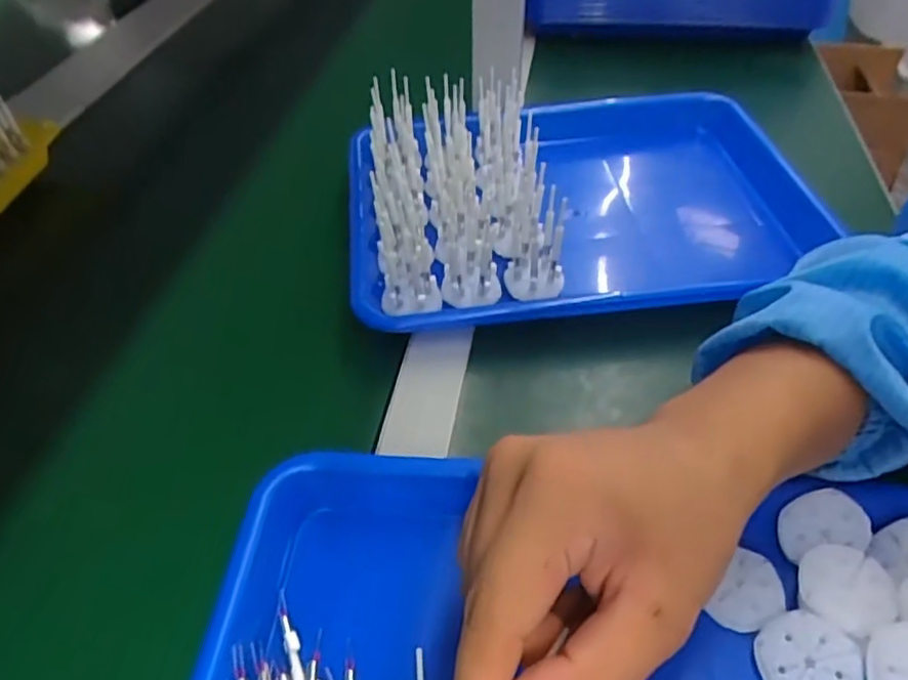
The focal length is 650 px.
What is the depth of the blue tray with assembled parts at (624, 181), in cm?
48.8
